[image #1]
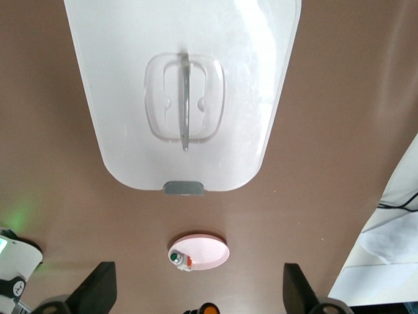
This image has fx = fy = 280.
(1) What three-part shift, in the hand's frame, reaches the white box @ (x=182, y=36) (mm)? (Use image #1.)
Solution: left by 27; up by 191; forward by 150
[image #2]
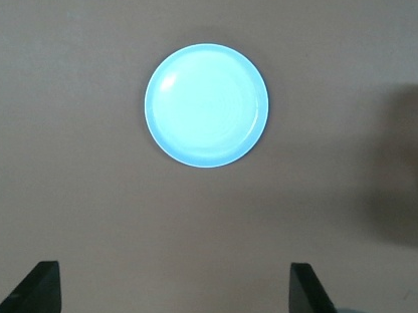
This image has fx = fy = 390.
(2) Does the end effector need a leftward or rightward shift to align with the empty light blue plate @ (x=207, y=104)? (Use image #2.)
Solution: right
